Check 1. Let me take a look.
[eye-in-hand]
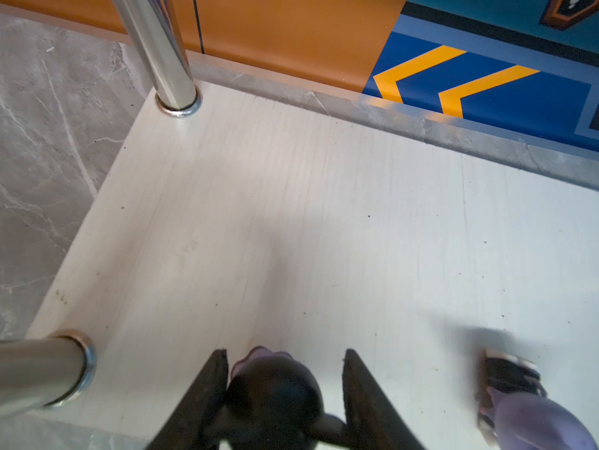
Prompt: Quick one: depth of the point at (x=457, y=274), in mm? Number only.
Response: 167

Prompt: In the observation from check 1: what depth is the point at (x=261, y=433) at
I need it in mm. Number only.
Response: 78

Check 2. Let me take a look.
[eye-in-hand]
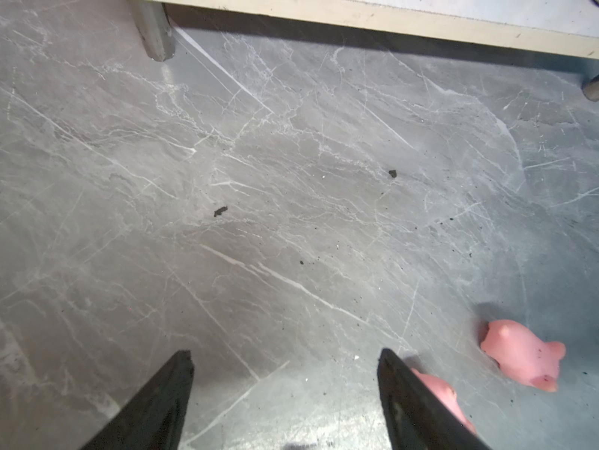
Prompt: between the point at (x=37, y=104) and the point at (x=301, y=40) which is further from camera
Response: point at (x=301, y=40)

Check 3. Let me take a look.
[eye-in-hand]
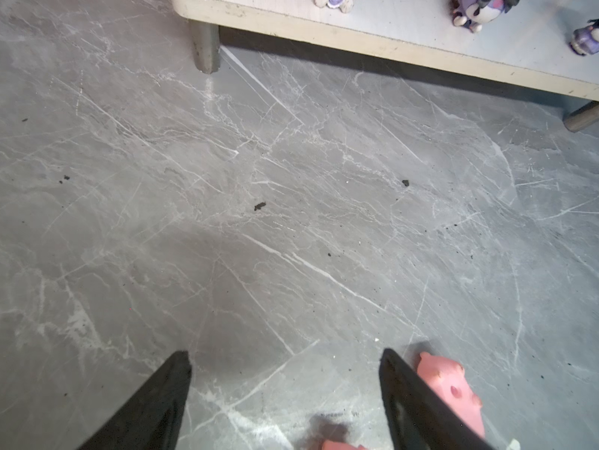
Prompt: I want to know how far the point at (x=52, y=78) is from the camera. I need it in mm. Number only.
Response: 182

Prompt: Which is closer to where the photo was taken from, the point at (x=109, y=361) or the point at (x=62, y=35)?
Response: point at (x=109, y=361)

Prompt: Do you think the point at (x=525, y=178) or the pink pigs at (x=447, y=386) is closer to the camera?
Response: pink pigs at (x=447, y=386)

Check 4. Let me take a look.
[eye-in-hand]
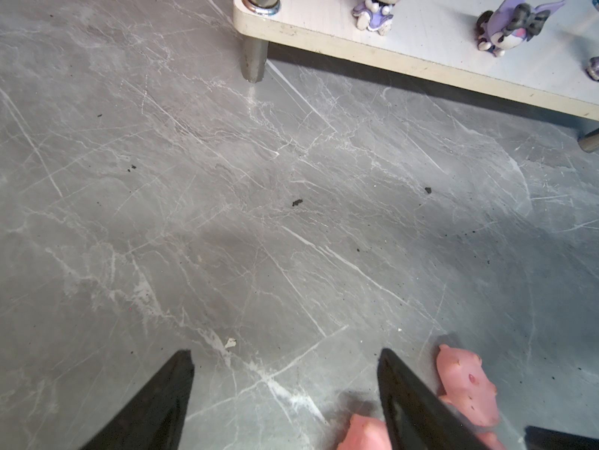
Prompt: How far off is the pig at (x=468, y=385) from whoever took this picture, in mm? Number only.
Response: 191

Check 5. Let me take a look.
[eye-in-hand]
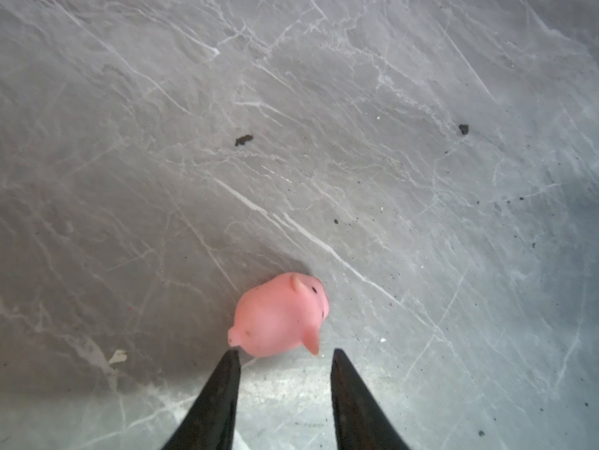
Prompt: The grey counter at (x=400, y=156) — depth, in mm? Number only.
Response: 158

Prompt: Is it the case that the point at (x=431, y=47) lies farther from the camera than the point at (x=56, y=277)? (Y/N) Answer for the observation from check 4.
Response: Y

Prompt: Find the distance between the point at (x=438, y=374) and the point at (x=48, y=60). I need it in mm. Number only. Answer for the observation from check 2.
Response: 351

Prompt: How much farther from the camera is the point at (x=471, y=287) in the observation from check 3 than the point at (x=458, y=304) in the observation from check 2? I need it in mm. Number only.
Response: 34

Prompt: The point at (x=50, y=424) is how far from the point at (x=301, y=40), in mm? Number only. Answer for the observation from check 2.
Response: 308

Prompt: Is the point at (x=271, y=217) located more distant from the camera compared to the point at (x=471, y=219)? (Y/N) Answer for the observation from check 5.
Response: N

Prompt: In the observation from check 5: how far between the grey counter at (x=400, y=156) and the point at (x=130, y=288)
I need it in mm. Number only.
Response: 164

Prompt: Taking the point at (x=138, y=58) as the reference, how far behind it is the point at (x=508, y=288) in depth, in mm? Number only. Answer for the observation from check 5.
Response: 47

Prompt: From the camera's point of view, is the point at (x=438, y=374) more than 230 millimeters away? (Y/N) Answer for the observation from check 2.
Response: N

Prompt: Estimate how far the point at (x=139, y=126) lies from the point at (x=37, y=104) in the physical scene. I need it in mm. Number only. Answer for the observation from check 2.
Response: 68

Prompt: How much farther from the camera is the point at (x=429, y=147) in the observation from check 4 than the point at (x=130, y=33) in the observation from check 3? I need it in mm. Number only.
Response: 77

